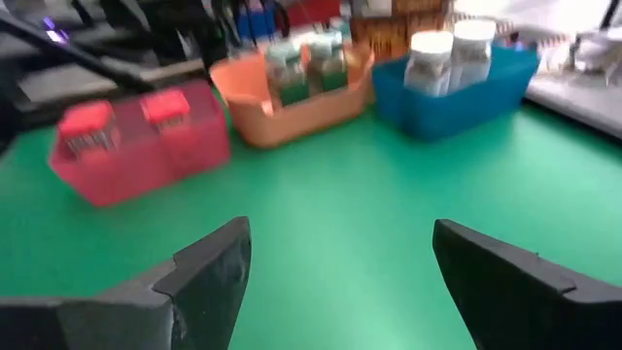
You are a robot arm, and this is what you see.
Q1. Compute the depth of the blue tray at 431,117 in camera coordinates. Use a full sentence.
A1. The camera sees the blue tray at 431,117 at a depth of 36.0 centimeters.

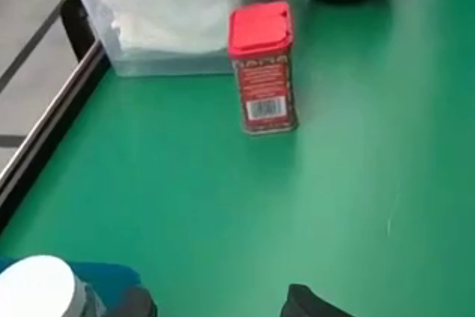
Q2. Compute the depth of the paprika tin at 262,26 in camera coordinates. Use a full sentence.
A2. The camera sees the paprika tin at 262,26 at a depth of 37.4 centimeters.

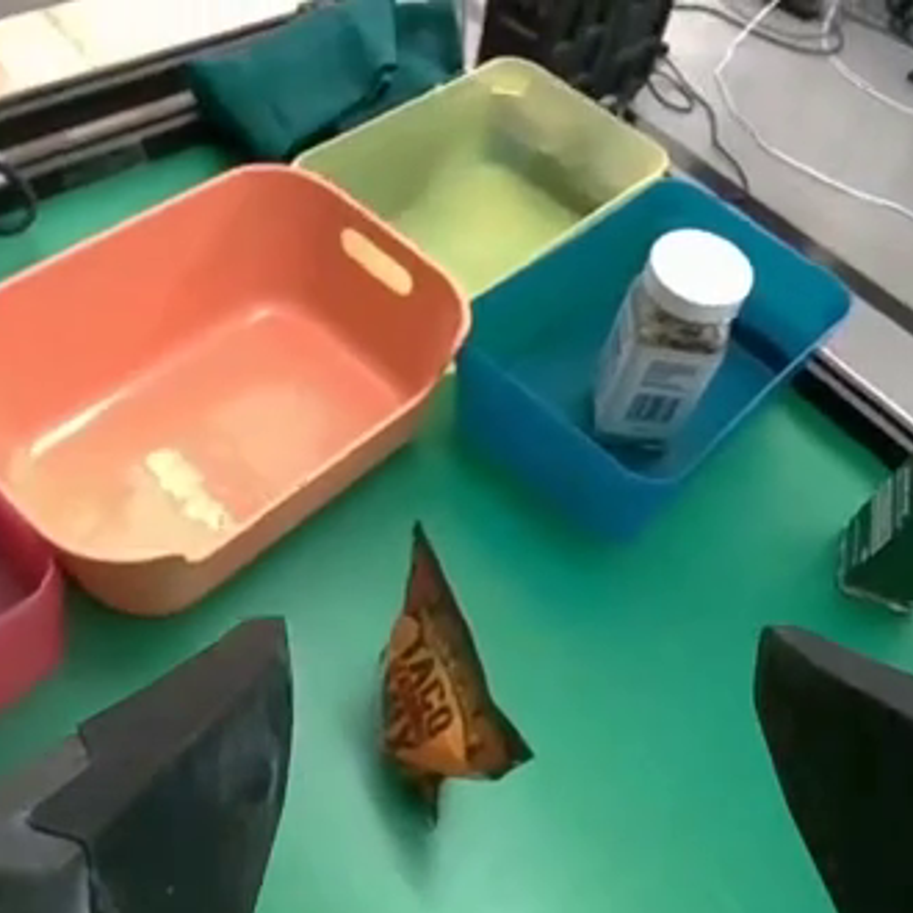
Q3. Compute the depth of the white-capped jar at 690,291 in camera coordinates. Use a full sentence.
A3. The camera sees the white-capped jar at 690,291 at a depth of 37.2 centimeters.

